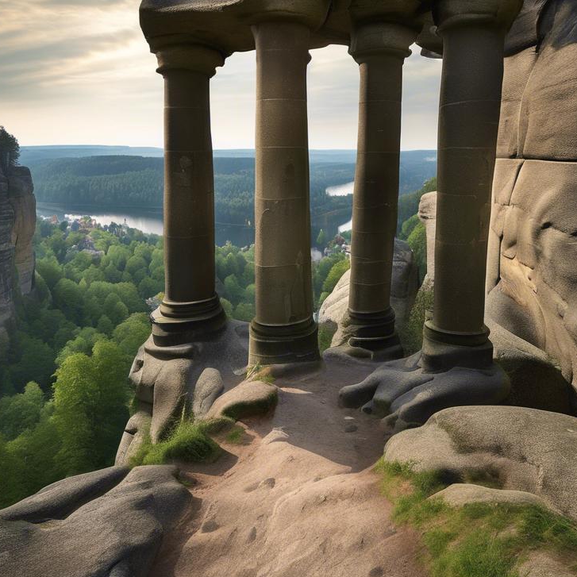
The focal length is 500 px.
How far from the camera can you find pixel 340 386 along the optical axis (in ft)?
38.4

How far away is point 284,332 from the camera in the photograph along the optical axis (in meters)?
11.9

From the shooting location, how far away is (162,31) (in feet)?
39.4

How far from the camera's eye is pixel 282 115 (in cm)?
1097

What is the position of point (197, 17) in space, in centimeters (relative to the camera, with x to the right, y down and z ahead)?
(-199, -595, 1111)

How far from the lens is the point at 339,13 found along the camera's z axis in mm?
12836

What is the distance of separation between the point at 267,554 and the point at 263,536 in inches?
14.2

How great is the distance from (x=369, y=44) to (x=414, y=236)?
1717 inches

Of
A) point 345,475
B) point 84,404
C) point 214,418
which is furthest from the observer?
point 84,404

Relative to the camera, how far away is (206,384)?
40.5 feet

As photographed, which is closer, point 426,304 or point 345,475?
point 345,475

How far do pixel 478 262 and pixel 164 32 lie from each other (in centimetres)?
906

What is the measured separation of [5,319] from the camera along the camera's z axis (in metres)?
76.0

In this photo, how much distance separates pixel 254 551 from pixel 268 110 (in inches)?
339

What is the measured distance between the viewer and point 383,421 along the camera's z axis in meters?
9.64

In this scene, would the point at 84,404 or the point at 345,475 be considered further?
the point at 84,404

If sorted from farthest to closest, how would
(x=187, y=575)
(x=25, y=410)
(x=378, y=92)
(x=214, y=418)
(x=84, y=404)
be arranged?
(x=25, y=410)
(x=84, y=404)
(x=378, y=92)
(x=214, y=418)
(x=187, y=575)

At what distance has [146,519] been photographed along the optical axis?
241 inches

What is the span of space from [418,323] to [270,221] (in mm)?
12708

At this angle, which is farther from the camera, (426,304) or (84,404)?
(84,404)

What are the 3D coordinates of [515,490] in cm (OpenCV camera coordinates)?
(262, 232, 566)

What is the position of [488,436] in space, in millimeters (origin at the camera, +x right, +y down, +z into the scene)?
(2628, 1937, 6467)

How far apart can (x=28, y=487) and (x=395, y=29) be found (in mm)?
31932
